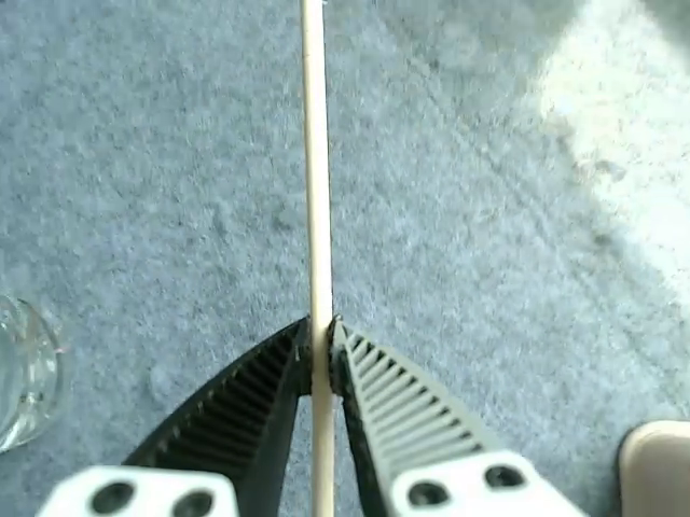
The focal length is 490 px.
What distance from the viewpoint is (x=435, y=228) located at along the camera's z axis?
217mm

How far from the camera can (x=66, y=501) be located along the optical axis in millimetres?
70

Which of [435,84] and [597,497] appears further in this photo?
[435,84]

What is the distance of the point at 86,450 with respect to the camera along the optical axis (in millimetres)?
207

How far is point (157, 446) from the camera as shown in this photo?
0.084 m

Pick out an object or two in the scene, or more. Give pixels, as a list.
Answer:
- pale wooden chopstick (314, 161)

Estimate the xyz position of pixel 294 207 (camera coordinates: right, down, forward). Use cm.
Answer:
(-2.3, -2.3, 22.1)

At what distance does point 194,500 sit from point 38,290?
0.618ft

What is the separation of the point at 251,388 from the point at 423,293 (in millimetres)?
122

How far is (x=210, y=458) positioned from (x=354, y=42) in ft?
0.669

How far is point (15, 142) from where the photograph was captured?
0.232 metres

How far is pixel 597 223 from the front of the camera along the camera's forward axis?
214mm

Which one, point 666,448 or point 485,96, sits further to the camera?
point 485,96

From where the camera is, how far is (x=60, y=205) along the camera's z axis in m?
0.226

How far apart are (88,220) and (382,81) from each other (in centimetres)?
15.0

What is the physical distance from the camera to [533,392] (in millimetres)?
204

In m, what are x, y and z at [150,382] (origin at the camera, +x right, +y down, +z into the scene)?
(-0.084, 0.054, 0.211)
